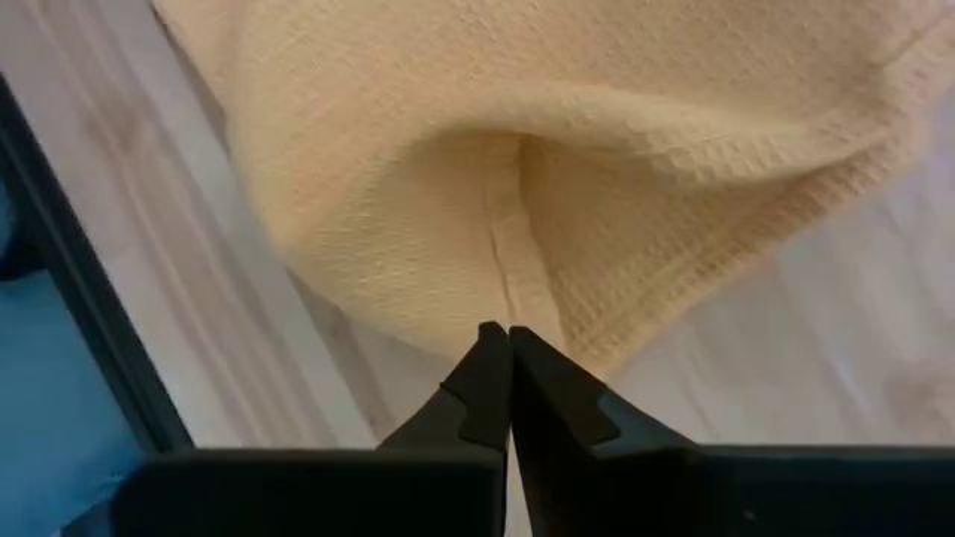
Relative to the jaws, the side-to-side position of the yellow towel seen at (531, 163) is 0.5 centimetres right.
For the fingertips to be even with the yellow towel seen at (531, 163), the arm must advance 4.0 centimetres.
In the wrist camera image, the vertical offset of the yellow towel seen at (531, 163) from the gripper's pointing line is 3.6 centimetres up.
